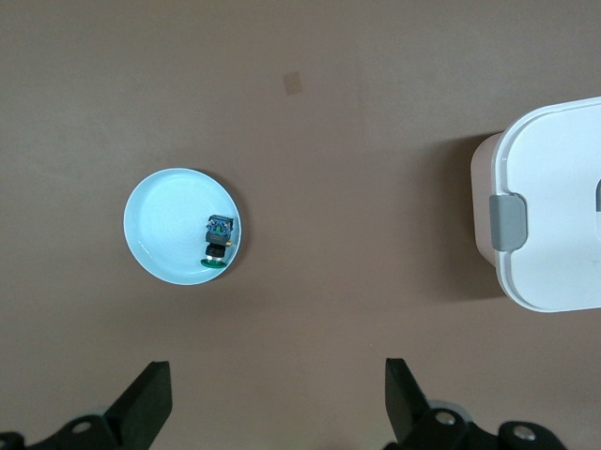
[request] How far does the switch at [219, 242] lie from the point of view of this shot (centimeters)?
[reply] 55.1 cm
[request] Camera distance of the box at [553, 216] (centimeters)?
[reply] 39.8 cm
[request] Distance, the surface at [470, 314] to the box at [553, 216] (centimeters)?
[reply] 24.2 cm
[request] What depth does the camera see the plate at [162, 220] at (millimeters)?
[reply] 577 mm
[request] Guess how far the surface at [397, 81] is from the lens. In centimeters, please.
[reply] 52.2 cm
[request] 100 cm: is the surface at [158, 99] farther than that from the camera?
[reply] nope
